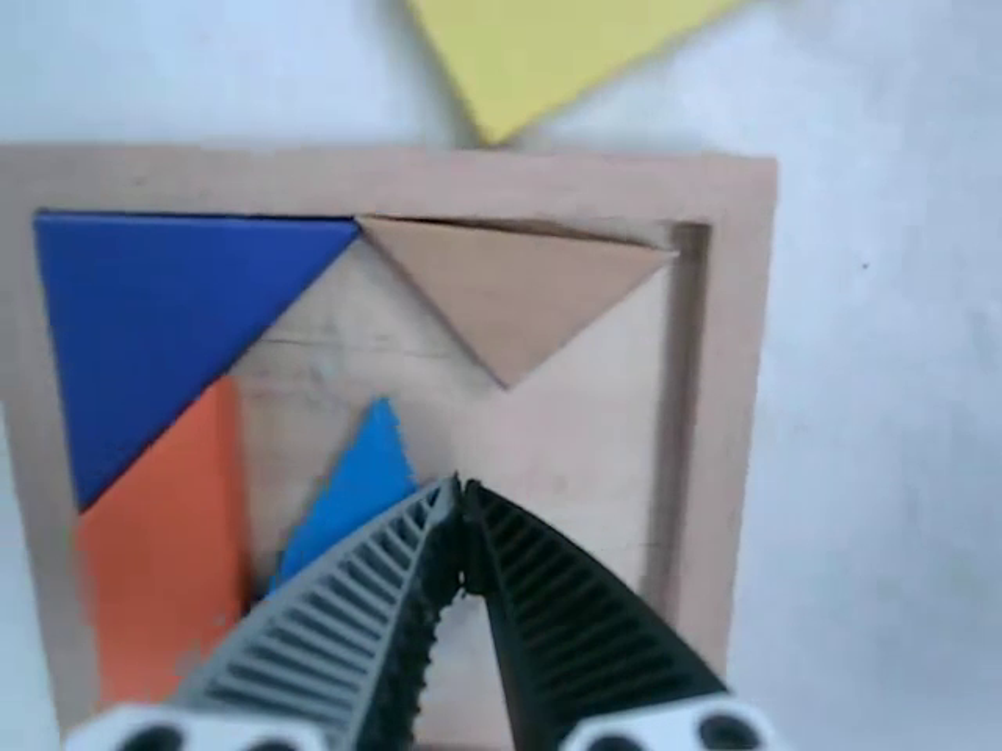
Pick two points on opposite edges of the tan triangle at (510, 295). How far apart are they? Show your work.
Physical span ≈ 2.3 cm
Edge pixels: (502, 383), (516, 232)
Span in pixels = √((516 − 502)² + (383 − 232)²) = 152 px
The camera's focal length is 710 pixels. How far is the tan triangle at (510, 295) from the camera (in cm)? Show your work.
Depth = focal length × physical span ÷ span in pixels = 710 × 2.3 ÷ 152 = 10.7 cm
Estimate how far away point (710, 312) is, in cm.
10.8
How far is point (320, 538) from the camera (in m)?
0.120
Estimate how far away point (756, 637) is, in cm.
13.2
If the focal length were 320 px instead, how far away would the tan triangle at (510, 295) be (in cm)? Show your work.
Depth = focal length × physical span ÷ span in pixels = 320 × 2.3 ÷ 152 = 4.8 cm
